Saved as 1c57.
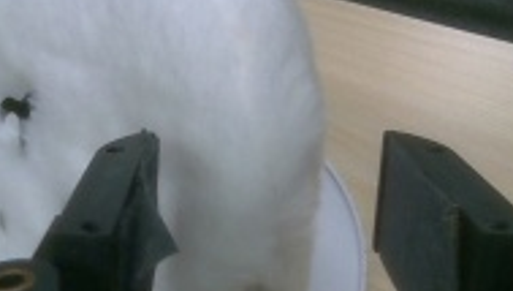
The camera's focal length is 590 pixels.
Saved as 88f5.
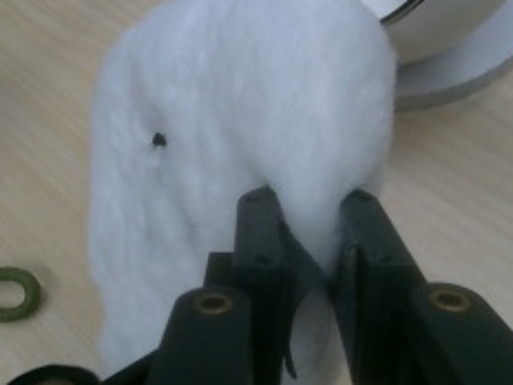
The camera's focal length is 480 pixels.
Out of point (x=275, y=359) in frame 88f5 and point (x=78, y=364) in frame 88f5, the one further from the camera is point (x=78, y=364) in frame 88f5.
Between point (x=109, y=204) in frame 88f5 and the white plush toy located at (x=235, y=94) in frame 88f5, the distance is 3.1 inches.
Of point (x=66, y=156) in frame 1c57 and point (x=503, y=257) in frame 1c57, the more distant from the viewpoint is point (x=66, y=156) in frame 1c57.
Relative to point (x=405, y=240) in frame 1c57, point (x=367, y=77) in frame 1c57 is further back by 9.1 inches.
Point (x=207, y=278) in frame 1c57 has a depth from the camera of 5.7 inches.
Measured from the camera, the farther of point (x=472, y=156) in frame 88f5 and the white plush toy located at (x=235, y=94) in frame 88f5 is point (x=472, y=156) in frame 88f5.
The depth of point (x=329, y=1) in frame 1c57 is 14.4 inches.
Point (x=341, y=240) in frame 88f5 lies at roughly 3.8 inches from the camera.
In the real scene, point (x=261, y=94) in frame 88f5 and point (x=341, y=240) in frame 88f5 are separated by 1.4 inches, point to point.
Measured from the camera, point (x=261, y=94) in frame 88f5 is 4.0 inches away.
